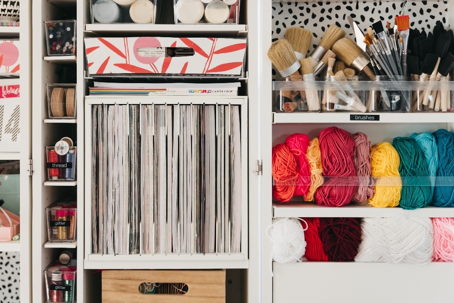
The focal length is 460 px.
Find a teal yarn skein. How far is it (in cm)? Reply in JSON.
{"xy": [412, 174], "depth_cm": 89.2}
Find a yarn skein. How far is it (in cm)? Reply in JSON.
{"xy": [337, 167], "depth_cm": 89.1}
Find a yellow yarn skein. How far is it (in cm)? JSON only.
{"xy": [383, 171], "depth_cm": 89.7}
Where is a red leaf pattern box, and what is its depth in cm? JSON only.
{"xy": [161, 64], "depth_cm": 89.7}
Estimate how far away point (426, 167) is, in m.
0.895
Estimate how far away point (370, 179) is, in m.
0.898
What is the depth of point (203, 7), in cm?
90.3
